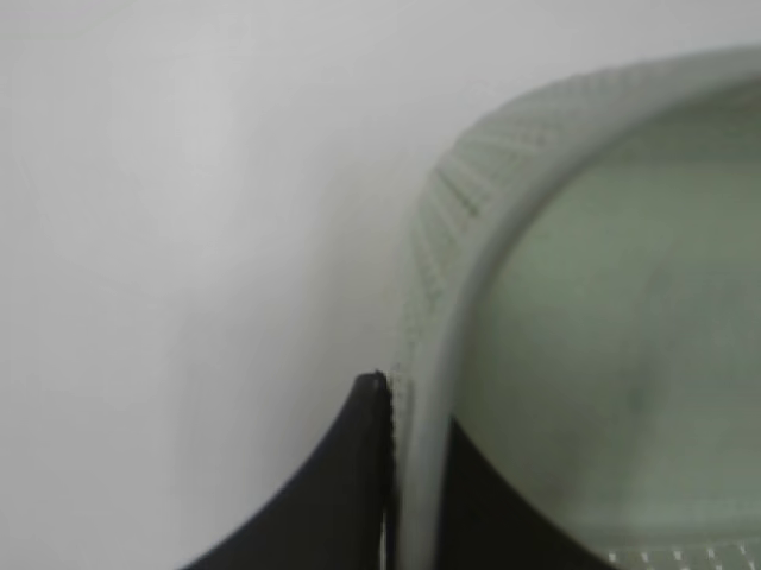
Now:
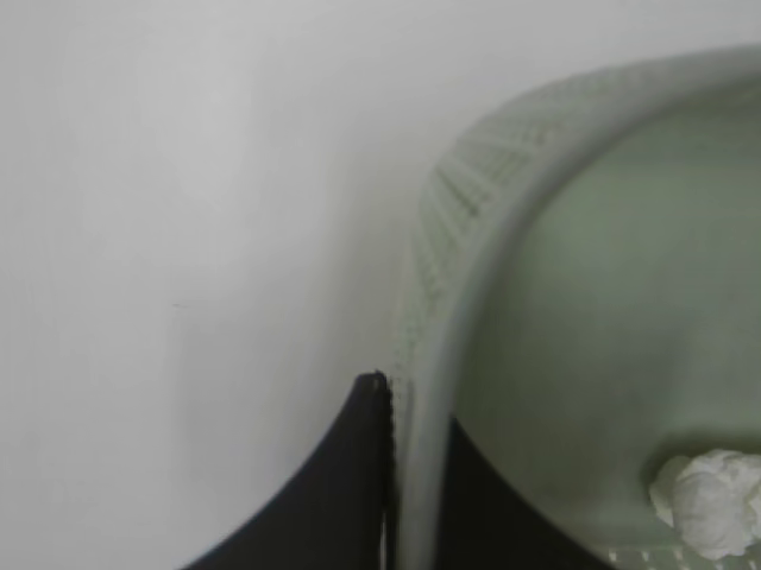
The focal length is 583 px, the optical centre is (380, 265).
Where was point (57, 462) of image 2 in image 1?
[43, 448]
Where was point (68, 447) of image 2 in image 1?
[54, 433]
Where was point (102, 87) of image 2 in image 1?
[96, 107]
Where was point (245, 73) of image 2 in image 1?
[222, 96]
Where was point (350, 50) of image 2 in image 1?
[313, 78]
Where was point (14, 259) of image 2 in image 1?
[11, 259]
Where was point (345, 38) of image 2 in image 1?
[308, 68]
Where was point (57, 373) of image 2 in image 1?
[46, 364]
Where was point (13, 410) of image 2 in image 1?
[4, 399]
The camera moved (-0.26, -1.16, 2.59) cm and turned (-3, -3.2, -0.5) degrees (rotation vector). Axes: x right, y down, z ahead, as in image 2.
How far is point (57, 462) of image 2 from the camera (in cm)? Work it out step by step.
In image 1: (43, 448)
Lens distortion: small
Corrected for the turn = (43, 448) rotated by (3, 3.2, 0.5) degrees = (88, 407)
Parallax in y = 407 - 462 = -55 px
Pixels from centre = 407 - 265 = 142 px
Depth = (focal length * move down - pixels from centre * move ahead) / parallax = (583 * (-1.16) - 142 * 2.59) / (-55) = (-676.28 - 367.78) / (-55) = -1044.06 / (-55) = 19.0 cm
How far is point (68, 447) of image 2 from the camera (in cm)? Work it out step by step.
In image 1: (54, 433)
Lens distortion: small
Corrected for the turn = (54, 433) rotated by (3, 3.2, 0.5) degrees = (98, 394)
Parallax in y = 394 - 447 = -53 px
Pixels from centre = 394 - 265 = 129 px
Depth = (focal length * move down - pixels from centre * move ahead) / parallax = (583 * (-1.16) - 129 * 2.59) / (-53) = (-676.28 - 334.11) / (-53) = -1010.39 / (-53) = 19.1 cm
